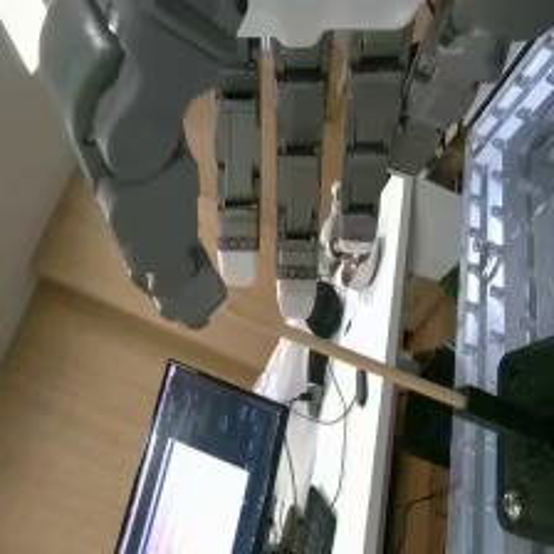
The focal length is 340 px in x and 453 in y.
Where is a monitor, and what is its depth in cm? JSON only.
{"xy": [204, 483], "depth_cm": 80.7}
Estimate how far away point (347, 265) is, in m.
0.744
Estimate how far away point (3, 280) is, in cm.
223.3
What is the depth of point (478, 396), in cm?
15.8
